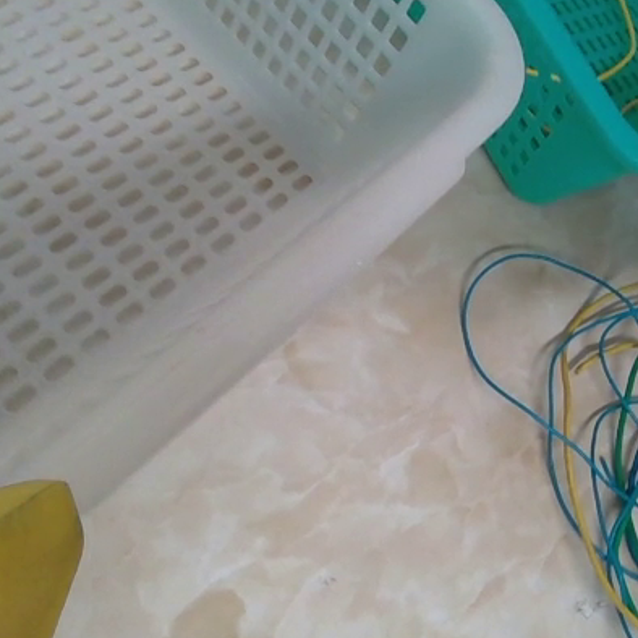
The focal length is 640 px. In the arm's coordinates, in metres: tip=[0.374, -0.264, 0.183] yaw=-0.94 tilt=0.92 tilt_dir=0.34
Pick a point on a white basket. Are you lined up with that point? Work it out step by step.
White basket: pixel (172, 106)
Where the gripper would land if lowered vertically: (235, 543)
Gap right in the image ≈ -0.048 m
Gap up in the image ≈ 0.178 m
Image right, in the arm's axes = (cos(yaw), sin(yaw)) = (cos(-0.94), sin(-0.94)) = (0.590, -0.808)
Image up, in the arm's axes = (-sin(yaw), cos(yaw)) = (0.808, 0.590)
Move = gap right × image right + gap up × image up = -0.048 × (0.590, -0.808) + 0.178 × (0.808, 0.590) = (0.116, 0.144) m
Target = tip + move = (0.374, -0.264) + (0.116, 0.144) = (0.490, -0.120) m
Length of the move = √(0.116² + 0.144²) = 0.185 m
Lined up (within 0.02 m)? 0.185 ≥ 0.02, so no
